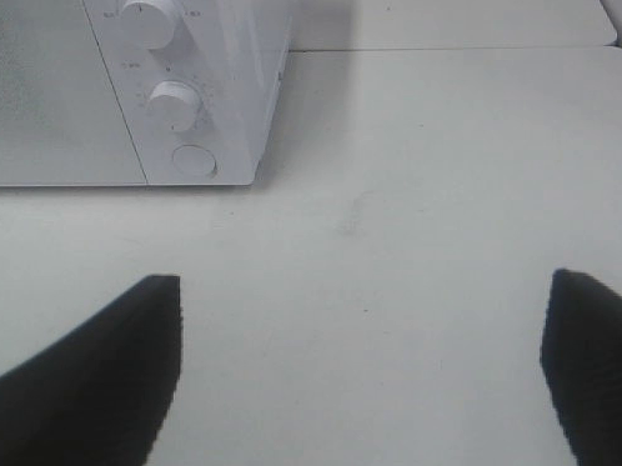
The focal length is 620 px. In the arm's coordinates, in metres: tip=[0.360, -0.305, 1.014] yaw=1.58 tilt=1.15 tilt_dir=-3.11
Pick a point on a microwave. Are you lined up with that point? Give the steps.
Microwave: at (129, 14)
Where the gripper would land if it went straight down: below the picture
Error right in the picture ≈ -0.155 m
Error up in the picture ≈ 0.303 m
Picture right, in the arm's axes = (cos(yaw), sin(yaw)) = (cos(1.58), sin(1.58)) = (-0.009, 1.000)
Picture up, in the arm's axes = (-sin(yaw), cos(yaw)) = (-1.000, -0.009)
Move = error right · picture right + error up · picture up = -0.155 · (-0.009, 1.000) + 0.303 · (-1.000, -0.009) = (-0.302, -0.158) m
New position = tip + move = (0.360, -0.305) + (-0.302, -0.158) = (0.058, -0.463) m
Distance to move = √((-0.302)² + (-0.158)²) = 0.341 m
Lined up (within 0.02 m)? 0.341 ≥ 0.02, so no
